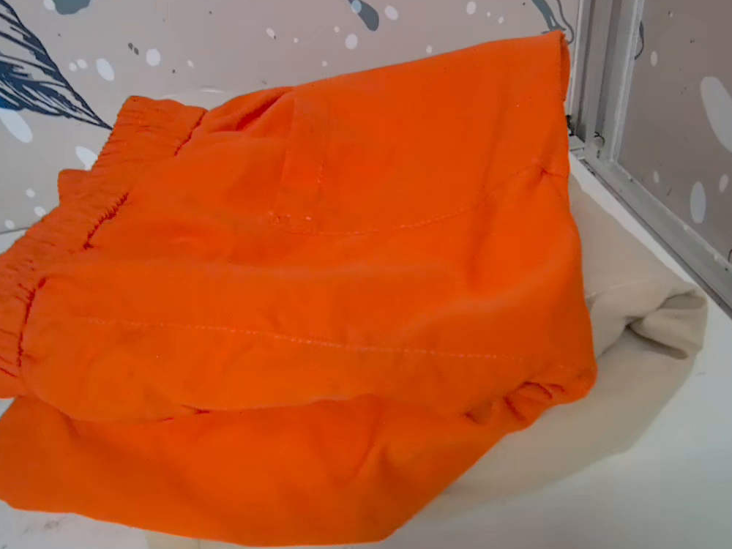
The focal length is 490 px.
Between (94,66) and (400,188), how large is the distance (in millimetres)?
326

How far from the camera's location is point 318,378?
0.550 feet

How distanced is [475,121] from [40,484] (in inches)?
8.99

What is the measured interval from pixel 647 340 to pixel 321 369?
14.0 centimetres

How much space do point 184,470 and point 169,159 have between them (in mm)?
148

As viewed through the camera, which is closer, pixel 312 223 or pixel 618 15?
pixel 312 223

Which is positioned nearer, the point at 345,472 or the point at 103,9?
the point at 345,472

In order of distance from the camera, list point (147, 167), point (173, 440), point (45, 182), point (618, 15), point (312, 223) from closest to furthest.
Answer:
point (173, 440) < point (312, 223) < point (147, 167) < point (618, 15) < point (45, 182)

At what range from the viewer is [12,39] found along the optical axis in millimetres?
418

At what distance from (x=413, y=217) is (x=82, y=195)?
0.17 meters

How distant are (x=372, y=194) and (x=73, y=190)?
155mm

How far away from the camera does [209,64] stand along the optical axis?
43.8 cm

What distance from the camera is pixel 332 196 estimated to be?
0.772 feet

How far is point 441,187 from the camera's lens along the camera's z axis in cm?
22.1

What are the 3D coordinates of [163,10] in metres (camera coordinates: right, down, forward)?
(-0.151, -0.187, 0.416)

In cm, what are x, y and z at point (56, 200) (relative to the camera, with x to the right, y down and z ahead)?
(-26.7, -5.8, 47.6)

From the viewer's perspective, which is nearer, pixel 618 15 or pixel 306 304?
pixel 306 304

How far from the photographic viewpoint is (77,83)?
43.6 cm

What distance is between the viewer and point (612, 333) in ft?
0.65

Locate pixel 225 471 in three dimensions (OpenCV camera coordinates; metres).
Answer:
(-0.051, 0.069, 0.186)

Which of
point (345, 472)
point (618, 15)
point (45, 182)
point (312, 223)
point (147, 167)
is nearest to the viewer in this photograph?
point (345, 472)

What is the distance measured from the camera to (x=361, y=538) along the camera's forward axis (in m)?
0.18

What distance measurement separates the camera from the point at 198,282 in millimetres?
190
